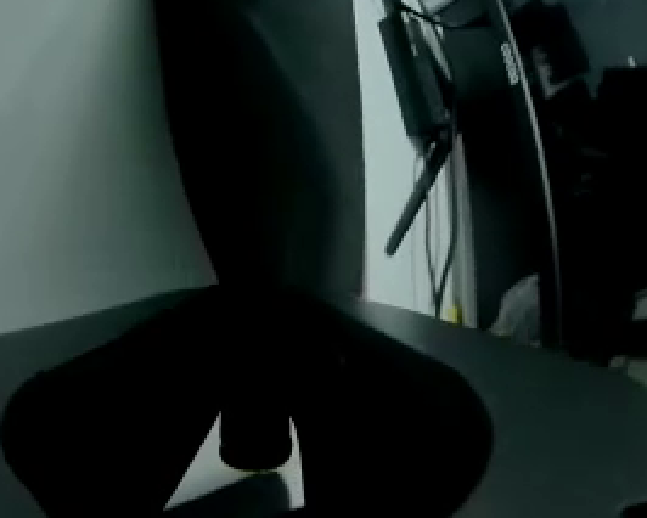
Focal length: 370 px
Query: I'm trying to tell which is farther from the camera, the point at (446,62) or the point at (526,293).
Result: point at (446,62)
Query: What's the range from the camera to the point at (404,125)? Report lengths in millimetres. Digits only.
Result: 354
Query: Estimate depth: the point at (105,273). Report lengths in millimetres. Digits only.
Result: 139
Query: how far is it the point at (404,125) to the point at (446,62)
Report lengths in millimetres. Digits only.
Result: 175
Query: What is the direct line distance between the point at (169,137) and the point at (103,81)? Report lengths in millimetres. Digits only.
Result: 41
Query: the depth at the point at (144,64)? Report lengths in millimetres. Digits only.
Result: 141
